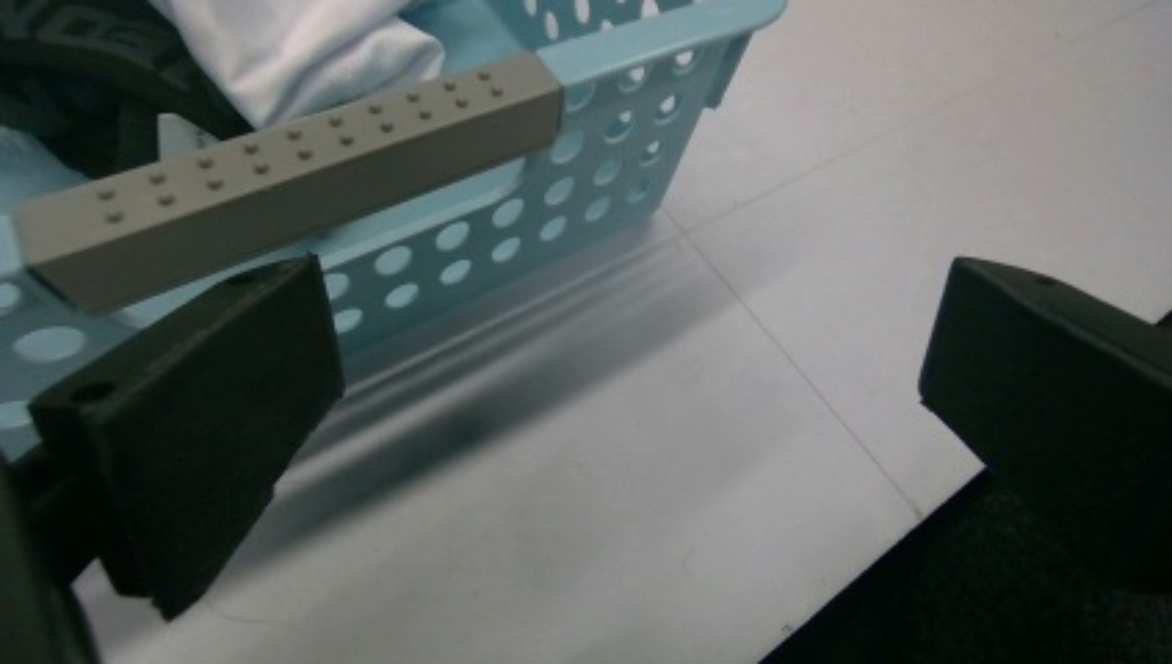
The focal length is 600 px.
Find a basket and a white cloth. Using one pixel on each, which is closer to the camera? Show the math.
Basket: pixel (639, 56), depth ≈ 10.8 cm
White cloth: pixel (294, 56), depth ≈ 15.2 cm
Depths: 10.8 < 15.2
Closer: basket
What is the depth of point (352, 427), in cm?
15.4
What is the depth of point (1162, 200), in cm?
23.0
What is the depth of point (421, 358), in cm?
16.4
